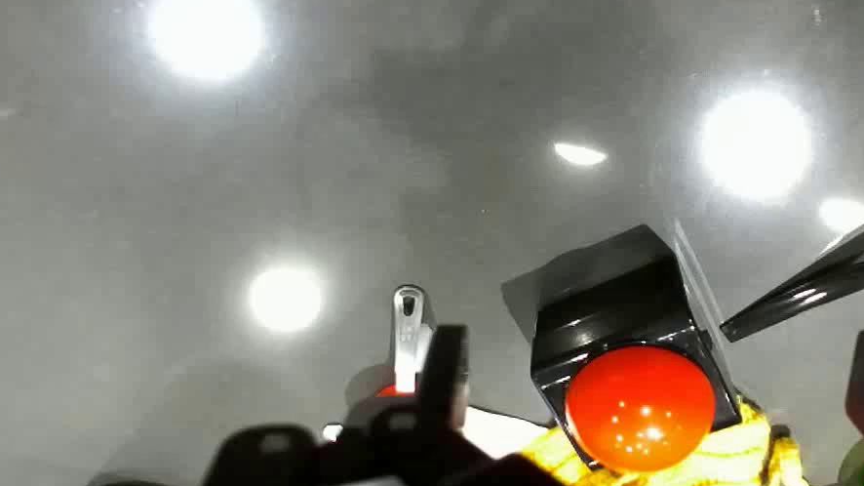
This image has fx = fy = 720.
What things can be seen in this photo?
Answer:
A round red-orange object, a black box-like item, something yellow and black, a silver handle-like piece, a black pointed object and dark gripper parts on a grey surface.
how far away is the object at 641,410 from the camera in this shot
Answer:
41.8 cm
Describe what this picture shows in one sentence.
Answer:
A shiny grey surface reflects bright lights, with a glossy red-orange round object in front of a black box-like item, something yellow and black beneath it, and dark blurry shapes at the bottom edge.
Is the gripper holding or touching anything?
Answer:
It's hard to tell, because the dark parts at the bottom edge are blurry and overlap other items there.
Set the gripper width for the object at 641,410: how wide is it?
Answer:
8.9 cm
